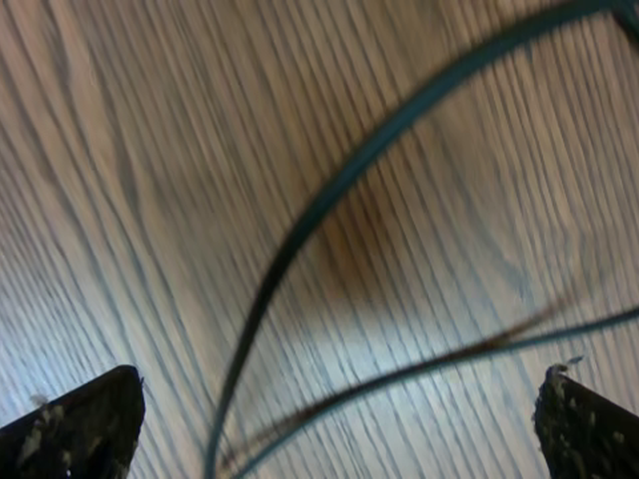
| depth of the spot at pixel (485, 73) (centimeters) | 15.7 |
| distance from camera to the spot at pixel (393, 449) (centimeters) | 17.1 |
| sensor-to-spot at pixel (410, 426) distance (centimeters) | 17.0 |
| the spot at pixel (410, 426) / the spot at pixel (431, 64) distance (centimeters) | 14.0 |
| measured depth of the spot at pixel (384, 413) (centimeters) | 16.9 |
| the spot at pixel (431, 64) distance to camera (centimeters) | 15.6 |
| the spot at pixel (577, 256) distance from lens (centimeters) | 16.5 |
